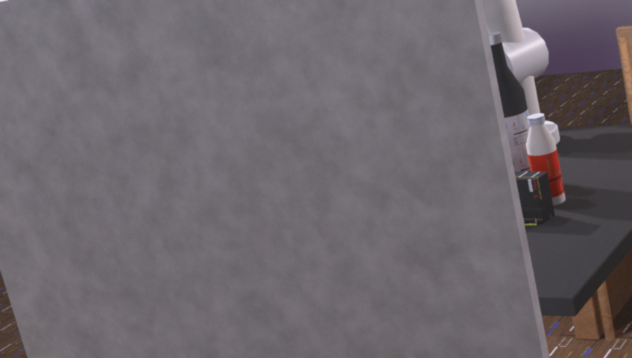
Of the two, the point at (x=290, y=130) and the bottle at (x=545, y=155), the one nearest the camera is the point at (x=290, y=130).
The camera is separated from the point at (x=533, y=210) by 2.18 metres.
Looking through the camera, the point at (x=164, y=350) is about 2.12 metres away.
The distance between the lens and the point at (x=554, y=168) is 2.24 metres.
